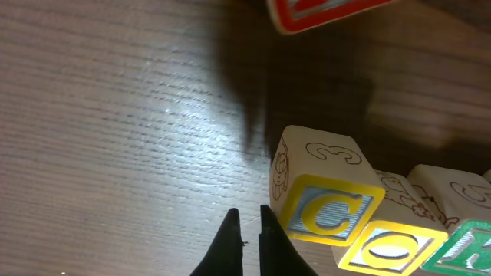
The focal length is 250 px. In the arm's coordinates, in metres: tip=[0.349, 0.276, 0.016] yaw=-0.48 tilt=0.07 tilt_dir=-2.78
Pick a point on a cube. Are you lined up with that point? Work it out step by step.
Cube: at (326, 190)
Spot straight below the gripper: (245, 186)
Offset right in the picture: about 0.025 m
Offset up in the picture: about 0.025 m
Picture right, in the arm's axes = (cos(yaw), sin(yaw)) = (cos(-0.48), sin(-0.48)) = (0.887, -0.462)
Picture up, in the arm's axes = (-sin(yaw), cos(yaw)) = (0.462, 0.887)
Move = offset right * picture right + offset up * picture up = 0.025 * (0.887, -0.462) + 0.025 * (0.462, 0.887) = (0.034, 0.011) m
Goal = tip + move = (0.349, 0.276) + (0.034, 0.011) = (0.383, 0.287) m
Distance to move = sqrt(0.034^2 + 0.011^2) = 0.036 m
Lined up (within 0.02 m)? 0.036 >= 0.02, so no
